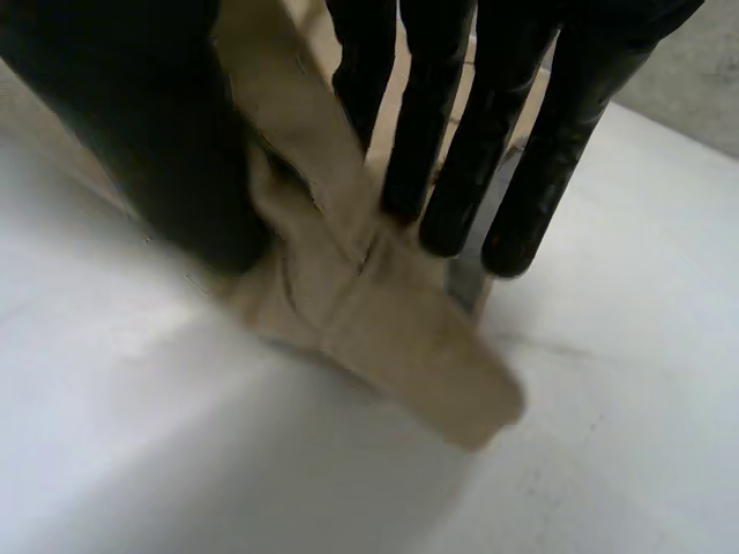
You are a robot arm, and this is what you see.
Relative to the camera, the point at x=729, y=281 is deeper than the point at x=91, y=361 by 13.4 cm.
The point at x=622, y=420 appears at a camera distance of 15.4 cm.
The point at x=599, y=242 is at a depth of 24.7 cm.
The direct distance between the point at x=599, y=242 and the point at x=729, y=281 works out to 8.2 cm.
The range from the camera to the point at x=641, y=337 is 19.2 cm.
